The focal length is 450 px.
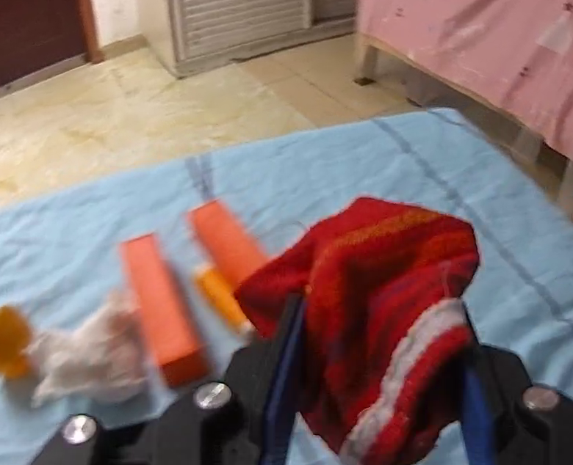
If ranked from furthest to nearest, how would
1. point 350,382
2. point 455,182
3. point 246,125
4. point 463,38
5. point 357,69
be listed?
point 357,69, point 246,125, point 463,38, point 455,182, point 350,382

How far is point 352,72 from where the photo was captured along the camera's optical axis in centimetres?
207.0

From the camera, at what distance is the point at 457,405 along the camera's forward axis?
93 mm

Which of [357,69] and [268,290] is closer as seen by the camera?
[268,290]

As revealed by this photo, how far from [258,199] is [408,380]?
0.796 ft

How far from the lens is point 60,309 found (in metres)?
0.258

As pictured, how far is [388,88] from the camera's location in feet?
6.383

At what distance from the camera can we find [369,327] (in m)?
0.103

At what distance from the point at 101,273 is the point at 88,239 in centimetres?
3.5

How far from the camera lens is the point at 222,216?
278 millimetres

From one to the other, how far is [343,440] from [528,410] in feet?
0.155

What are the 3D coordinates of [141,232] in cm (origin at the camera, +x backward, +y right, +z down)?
(-30.4, -10.1, 0.1)

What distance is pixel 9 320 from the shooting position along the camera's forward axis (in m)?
0.215

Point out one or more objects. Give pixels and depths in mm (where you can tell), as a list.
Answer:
- red knitted sock (384, 309): 102 mm
- light blue tablecloth (1, 453)
- crumpled white tissue (94, 357): 206 mm

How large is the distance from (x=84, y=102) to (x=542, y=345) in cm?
220.8

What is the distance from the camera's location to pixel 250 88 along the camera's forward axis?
198.4 cm

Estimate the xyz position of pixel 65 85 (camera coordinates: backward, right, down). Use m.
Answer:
(-2.151, -1.229, -0.754)

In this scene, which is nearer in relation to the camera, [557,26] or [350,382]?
[350,382]
